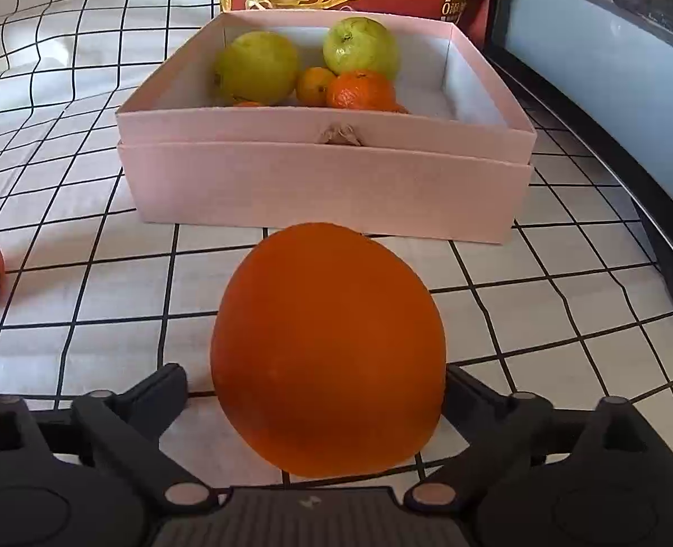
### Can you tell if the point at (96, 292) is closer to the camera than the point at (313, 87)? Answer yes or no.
Yes.

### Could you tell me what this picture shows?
A large, smooth orange object sits between the black jaws of a gripper, with a pink box of fruit behind it on a white cloth with black grid lines.

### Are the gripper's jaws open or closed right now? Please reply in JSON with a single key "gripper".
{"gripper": "open"}

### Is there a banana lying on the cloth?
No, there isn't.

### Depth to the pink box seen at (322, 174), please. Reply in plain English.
It's roughly 18.7 centimetres from the lens.

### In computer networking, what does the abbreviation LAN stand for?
Local area network.

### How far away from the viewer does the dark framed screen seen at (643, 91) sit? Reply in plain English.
Depth: 19.8 centimetres.

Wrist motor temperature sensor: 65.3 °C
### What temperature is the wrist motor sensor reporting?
The wrist motor sensor reports 65.3 °C.

